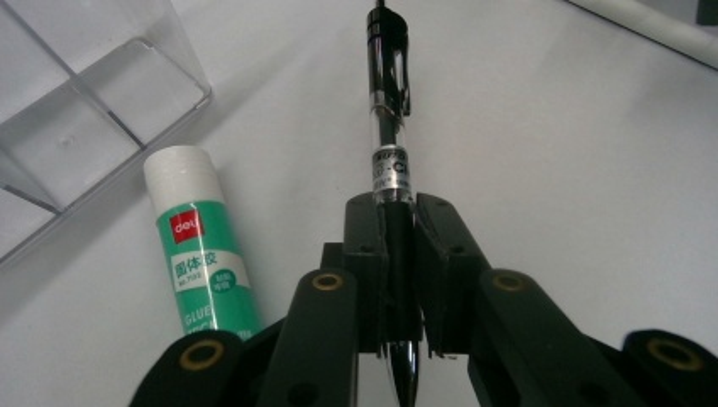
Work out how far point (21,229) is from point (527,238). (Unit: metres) 0.212
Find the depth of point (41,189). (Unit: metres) 0.156
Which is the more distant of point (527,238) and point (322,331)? point (527,238)
